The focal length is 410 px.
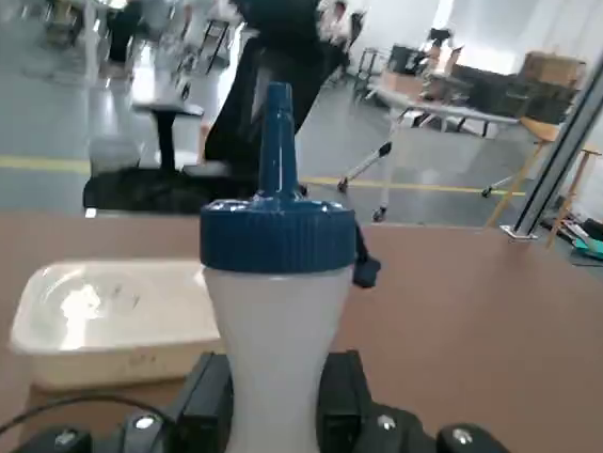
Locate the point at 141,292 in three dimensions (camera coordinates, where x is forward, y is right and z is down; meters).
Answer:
(0.393, -0.153, 0.063)

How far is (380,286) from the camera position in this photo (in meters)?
0.60

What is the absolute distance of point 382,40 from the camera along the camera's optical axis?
6150mm

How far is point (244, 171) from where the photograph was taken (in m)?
1.11

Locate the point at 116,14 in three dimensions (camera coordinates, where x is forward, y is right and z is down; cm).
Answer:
(420.5, -185.6, -213.0)

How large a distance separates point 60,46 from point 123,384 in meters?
6.00

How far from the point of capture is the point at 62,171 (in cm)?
241.2

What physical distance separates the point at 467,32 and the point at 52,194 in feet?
15.96

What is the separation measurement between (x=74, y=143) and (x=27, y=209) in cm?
92.1

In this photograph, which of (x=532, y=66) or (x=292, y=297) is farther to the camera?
(x=532, y=66)

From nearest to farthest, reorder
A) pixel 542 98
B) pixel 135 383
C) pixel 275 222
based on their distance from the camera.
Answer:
pixel 275 222
pixel 135 383
pixel 542 98

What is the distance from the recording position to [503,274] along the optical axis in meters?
0.72

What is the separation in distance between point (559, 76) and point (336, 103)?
3.23m

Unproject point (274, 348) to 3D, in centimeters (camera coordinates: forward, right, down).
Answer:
(11.0, -0.7, 3.3)

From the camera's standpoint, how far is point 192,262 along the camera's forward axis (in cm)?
44.9

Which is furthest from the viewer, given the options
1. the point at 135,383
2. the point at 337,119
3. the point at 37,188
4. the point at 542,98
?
the point at 337,119

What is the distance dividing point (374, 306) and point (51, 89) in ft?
13.57

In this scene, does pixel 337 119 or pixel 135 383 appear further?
pixel 337 119

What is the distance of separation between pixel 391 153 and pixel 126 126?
2.05 m

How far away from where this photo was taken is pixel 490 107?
2542mm

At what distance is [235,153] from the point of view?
142.5cm

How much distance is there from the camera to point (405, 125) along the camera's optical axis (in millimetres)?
2471

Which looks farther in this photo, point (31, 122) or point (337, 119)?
point (337, 119)
